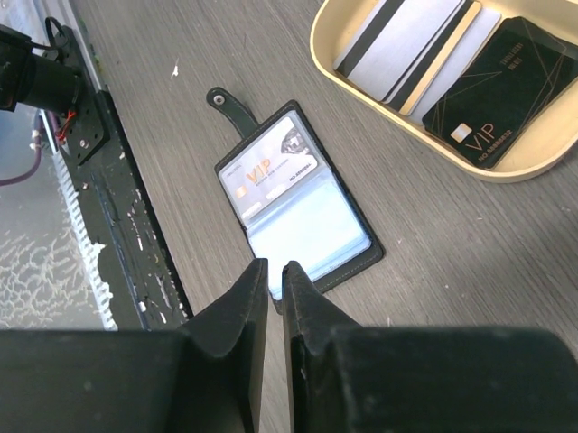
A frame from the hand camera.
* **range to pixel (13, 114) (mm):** 605
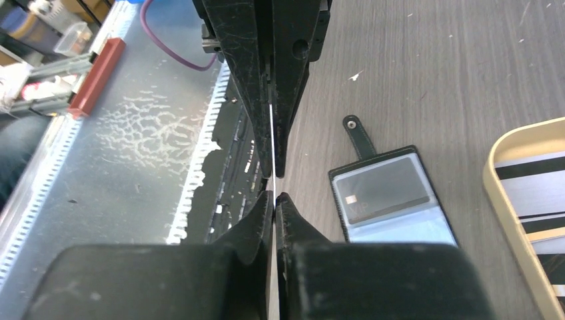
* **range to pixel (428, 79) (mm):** 354
